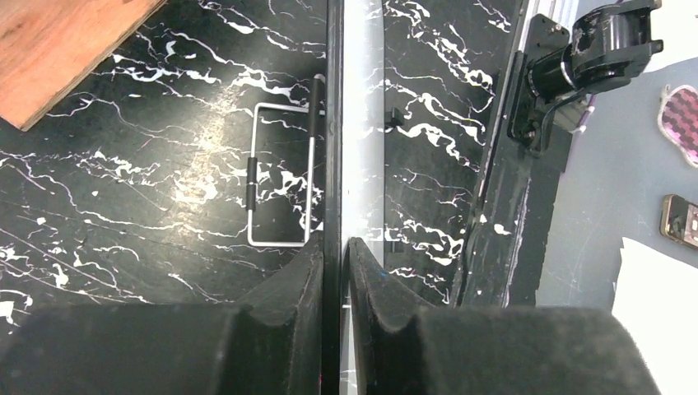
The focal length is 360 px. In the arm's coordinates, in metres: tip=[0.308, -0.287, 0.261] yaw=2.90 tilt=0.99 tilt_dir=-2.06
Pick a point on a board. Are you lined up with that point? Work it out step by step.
Board: pixel (62, 34)
Spot straight below the gripper: (260, 231)
Gap right in the picture ≈ -0.183 m
Gap up in the picture ≈ 0.179 m
Picture right, in the arm's axes = (cos(yaw), sin(yaw)) = (cos(2.90), sin(2.90)) = (-0.971, 0.239)
Picture up, in the arm's axes = (-sin(yaw), cos(yaw)) = (-0.239, -0.971)
Move = gap right × picture right + gap up × picture up = -0.183 × (-0.971, 0.239) + 0.179 × (-0.239, -0.971) = (0.135, -0.218) m
Target = tip + move = (0.308, -0.287) + (0.135, -0.218) = (0.443, -0.505) m
Distance to move = √(0.135² + (-0.218)²) = 0.256 m
Lined up (within 0.02 m)? 0.256 ≥ 0.02, so no
